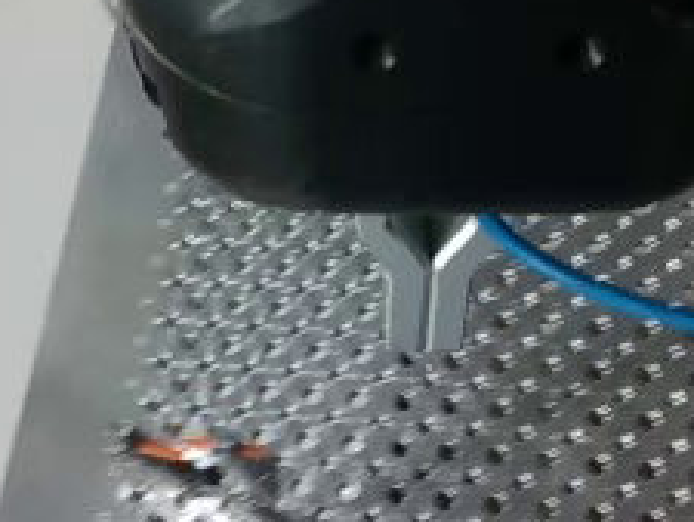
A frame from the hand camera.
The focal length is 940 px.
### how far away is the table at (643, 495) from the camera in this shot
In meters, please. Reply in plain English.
Along the camera's viewing axis, the table at (643, 495) is 0.368 meters out.

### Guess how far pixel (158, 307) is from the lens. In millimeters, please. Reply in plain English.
Along the camera's viewing axis, pixel (158, 307) is 433 millimeters out.

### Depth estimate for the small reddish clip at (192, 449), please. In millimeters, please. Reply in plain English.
The small reddish clip at (192, 449) appears at a camera distance of 402 millimeters.

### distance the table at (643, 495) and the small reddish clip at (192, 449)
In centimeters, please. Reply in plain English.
The distance separating the table at (643, 495) and the small reddish clip at (192, 449) is roughly 18.6 centimeters.

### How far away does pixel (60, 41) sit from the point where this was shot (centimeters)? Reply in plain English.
The depth of pixel (60, 41) is 50.8 centimeters.

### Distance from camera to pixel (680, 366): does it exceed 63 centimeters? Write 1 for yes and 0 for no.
0

